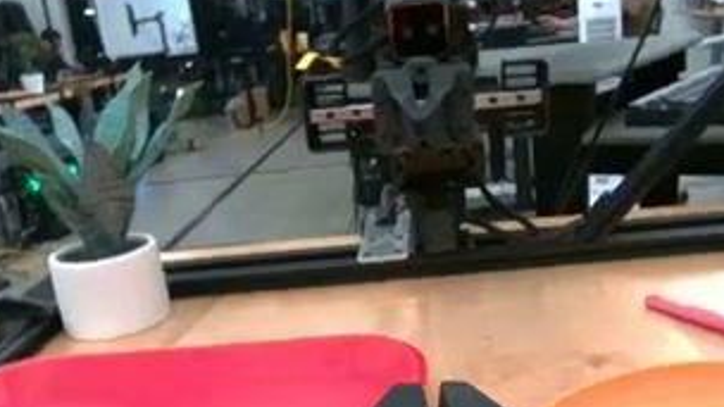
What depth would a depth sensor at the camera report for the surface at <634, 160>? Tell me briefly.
98.9 centimeters.
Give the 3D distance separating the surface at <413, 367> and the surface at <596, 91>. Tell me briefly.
65.2 centimeters or so.
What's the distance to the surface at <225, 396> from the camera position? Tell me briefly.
It's 54.3 centimeters away.
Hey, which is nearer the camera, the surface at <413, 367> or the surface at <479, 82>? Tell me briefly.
The surface at <413, 367> sits closer.
